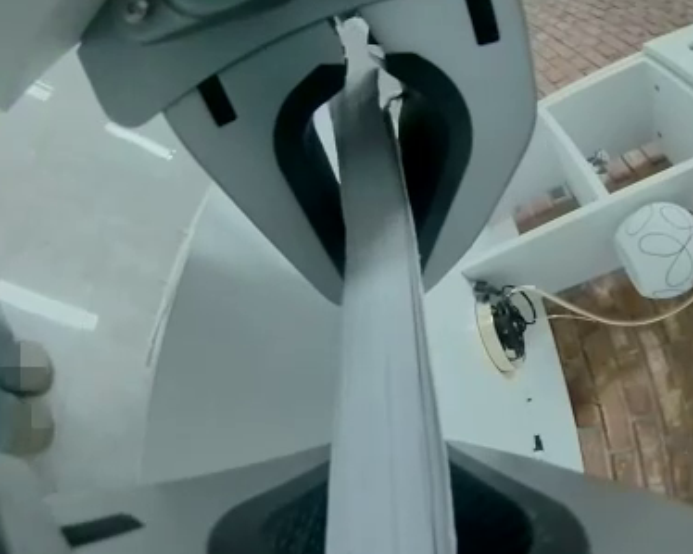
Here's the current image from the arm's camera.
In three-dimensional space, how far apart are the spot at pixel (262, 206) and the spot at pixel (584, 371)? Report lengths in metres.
I'd say 0.653 metres.
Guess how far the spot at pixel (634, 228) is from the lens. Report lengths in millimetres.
Maybe 238 millimetres.
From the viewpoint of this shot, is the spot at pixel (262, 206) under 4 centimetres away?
no
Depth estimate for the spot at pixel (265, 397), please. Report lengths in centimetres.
It's about 15.3 centimetres away.
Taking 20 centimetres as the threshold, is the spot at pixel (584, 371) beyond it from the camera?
yes
